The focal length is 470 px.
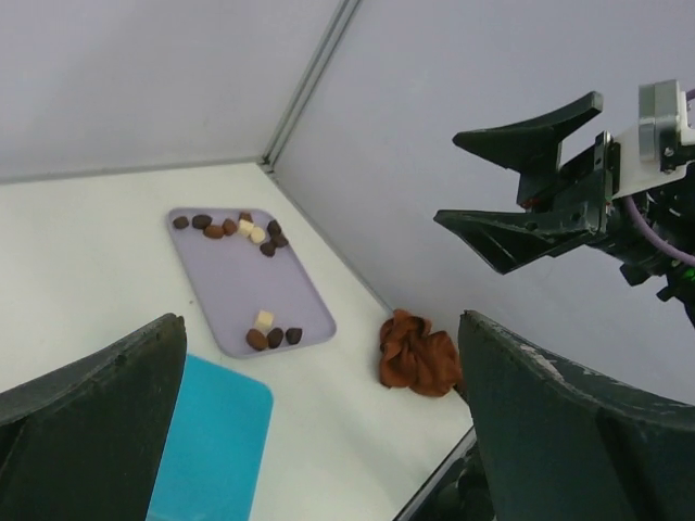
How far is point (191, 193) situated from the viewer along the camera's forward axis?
0.85 metres

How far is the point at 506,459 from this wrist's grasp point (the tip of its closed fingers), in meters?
0.07

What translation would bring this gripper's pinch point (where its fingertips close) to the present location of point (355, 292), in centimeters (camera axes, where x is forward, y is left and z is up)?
(75.4, -2.3, -4.3)

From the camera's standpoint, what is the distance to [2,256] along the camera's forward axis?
0.58 m

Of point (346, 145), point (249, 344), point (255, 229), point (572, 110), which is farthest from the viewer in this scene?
point (346, 145)

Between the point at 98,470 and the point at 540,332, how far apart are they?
860 millimetres

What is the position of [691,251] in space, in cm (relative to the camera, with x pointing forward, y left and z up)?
(39.8, -28.4, 0.8)

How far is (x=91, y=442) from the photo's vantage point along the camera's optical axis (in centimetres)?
8.6

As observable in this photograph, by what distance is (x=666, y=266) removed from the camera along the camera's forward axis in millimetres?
407

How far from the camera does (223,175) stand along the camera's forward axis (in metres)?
0.94

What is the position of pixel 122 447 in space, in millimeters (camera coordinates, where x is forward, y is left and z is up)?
(99, 49, -41)

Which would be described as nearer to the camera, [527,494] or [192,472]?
[527,494]

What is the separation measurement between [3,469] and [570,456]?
88 mm

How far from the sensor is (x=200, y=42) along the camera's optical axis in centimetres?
75.8

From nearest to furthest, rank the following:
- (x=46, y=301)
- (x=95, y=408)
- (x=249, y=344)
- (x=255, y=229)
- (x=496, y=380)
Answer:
(x=95, y=408) < (x=496, y=380) < (x=46, y=301) < (x=249, y=344) < (x=255, y=229)

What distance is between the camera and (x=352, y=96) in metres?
0.96

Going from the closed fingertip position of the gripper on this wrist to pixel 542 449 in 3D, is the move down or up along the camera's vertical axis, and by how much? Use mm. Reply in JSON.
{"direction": "down", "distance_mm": 18}

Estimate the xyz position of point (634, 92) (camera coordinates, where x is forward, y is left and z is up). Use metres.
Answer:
(0.687, -0.411, 0.241)

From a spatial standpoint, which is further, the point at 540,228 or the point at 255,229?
the point at 255,229

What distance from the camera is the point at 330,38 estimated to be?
0.94m

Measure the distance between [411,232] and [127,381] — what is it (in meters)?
0.87

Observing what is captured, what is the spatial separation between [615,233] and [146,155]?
0.77m

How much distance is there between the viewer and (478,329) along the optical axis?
0.424 ft

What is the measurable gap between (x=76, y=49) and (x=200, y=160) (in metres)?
0.35

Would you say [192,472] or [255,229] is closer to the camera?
[192,472]

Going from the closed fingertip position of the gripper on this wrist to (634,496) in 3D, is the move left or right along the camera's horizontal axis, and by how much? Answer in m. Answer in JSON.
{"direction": "right", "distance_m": 0.048}

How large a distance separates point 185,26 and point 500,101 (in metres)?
0.53
